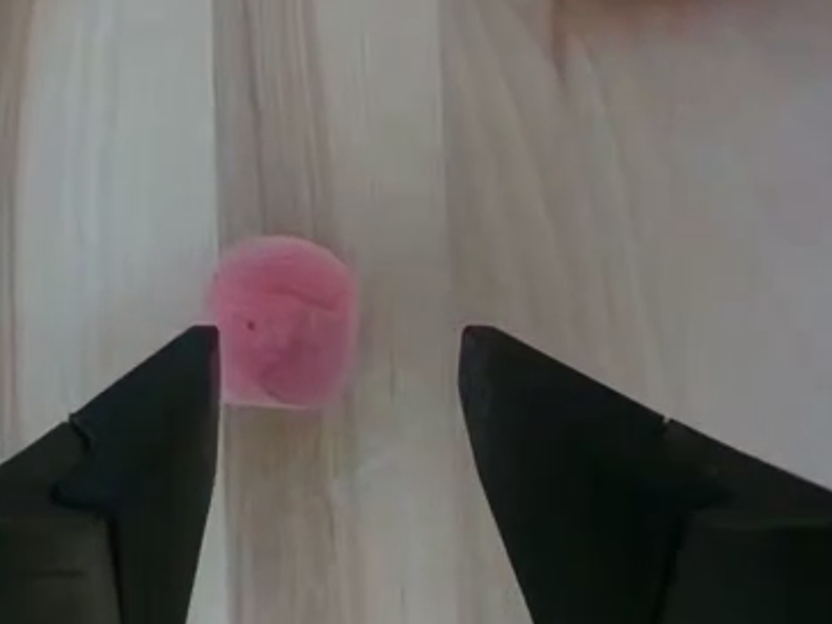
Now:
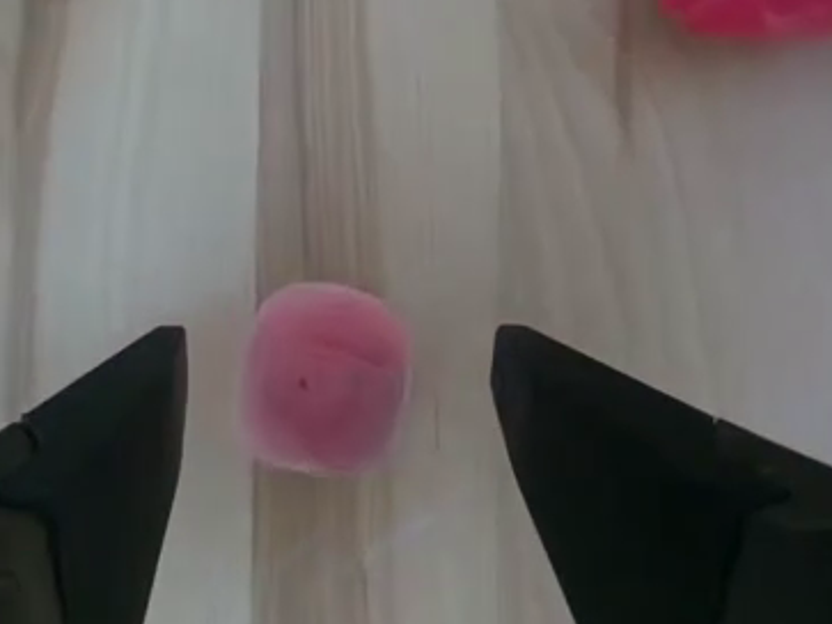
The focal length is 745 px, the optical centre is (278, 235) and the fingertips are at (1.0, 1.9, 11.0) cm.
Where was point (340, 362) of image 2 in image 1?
[293, 307]
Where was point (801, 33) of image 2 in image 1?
out of view
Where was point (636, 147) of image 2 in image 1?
[572, 96]
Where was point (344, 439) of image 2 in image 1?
[296, 377]
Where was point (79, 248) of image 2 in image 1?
[53, 218]
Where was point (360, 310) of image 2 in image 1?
[311, 260]
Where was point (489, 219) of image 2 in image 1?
[434, 171]
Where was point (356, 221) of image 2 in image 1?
[309, 179]
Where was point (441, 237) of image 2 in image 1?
[389, 191]
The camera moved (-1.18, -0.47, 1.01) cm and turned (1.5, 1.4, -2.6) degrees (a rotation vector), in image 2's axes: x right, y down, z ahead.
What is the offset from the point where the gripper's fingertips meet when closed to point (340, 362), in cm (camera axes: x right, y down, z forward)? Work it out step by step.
In image 1: (293, 307)
Lens distortion: small
With the camera's turn undone = (293, 307) rotated by (-1.5, -1.4, 2.6) degrees = (271, 327)
Shift in x = 271 − 340 = -69 px
Pixels from centre = 271 − 278 = -7 px
Depth = (focal length × move right − pixels from centre × move ahead) ÷ shift = (745 × (-1.18) − (-7) × 1.01) ÷ (-69) = (-879.1 − (-7.07)) ÷ (-69) = -872.03 ÷ (-69) = 12.6 cm
Right of the camera = (x − centre x) × depth ÷ focal length = (340 − 278) × 12.6 ÷ 745 = 1.0 cm
Down from the camera = (y − centre y) × depth ÷ focal length = (362 − 235) × 12.6 ÷ 745 = 2.1 cm
From the fingertips = (right, down, depth) − fingertips = (1.0, 2.1, 12.6) − (1.0, 1.9, 11.0) = (0.0, 0.2, 1.6) cm
Between the fingers? maybe
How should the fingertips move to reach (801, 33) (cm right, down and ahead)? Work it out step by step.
In image 1: out of view, so can't triangulate
Depth ≈ 12.0 cm
Right of the camera = (x − centre x) × depth ÷ focal length = (801 − 278) × 12.0 ÷ 745 = 8.4 cm
Down from the camera = (y − centre y) × depth ÷ focal length = (33 − 235) × 12.0 ÷ 745 = -3.3 cm
From the fingertips = (right, down, depth) − fingertips = (8.4, -3.3, 12.0) − (1.0, 1.9, 11.0) = (7.4, -5.2, 1.0) cm
Between the fingers? no
